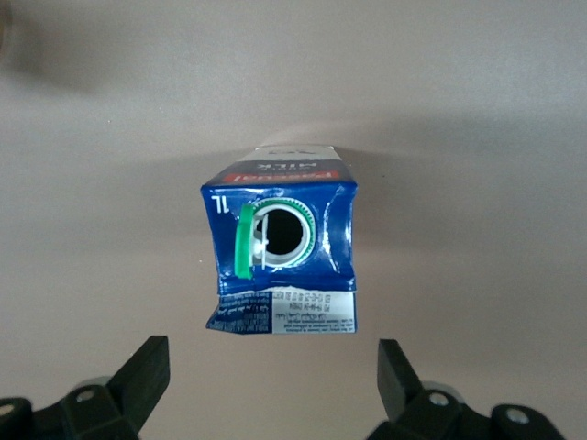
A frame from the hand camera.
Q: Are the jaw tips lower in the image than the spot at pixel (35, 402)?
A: No.
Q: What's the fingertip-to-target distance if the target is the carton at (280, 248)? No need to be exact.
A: My estimate: 2 in.
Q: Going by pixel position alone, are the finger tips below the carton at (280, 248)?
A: Yes.
